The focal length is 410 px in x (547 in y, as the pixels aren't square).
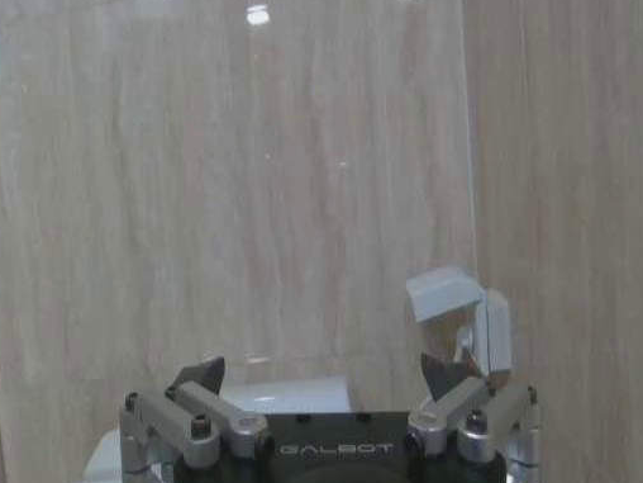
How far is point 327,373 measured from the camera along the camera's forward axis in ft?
2.755

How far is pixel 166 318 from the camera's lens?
84.4cm

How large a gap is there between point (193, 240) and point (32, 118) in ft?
1.274

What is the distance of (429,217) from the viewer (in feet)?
2.667

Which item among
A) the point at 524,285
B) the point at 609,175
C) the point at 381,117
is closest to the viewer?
the point at 609,175

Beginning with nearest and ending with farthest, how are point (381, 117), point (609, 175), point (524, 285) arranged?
point (609, 175), point (524, 285), point (381, 117)

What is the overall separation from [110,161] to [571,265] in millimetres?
812

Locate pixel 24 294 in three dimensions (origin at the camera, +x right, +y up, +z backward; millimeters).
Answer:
(-636, -85, -857)

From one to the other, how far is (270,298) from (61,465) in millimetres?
543

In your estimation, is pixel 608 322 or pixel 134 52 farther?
pixel 134 52

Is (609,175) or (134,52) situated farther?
(134,52)

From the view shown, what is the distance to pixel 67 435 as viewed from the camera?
86.9 cm

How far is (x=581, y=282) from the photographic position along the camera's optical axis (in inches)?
18.62

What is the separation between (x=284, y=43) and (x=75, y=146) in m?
0.458

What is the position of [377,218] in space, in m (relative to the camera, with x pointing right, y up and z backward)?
(0.109, 0.034, -0.817)

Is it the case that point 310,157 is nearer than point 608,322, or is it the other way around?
point 608,322

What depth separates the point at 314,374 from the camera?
84.2 cm

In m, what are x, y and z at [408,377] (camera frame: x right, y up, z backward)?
(0.172, -0.203, -0.834)

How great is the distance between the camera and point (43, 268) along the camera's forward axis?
0.850m

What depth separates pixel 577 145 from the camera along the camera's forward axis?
0.463m

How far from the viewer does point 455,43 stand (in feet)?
2.592

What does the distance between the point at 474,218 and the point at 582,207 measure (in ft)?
1.144

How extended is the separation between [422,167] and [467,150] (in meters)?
0.090
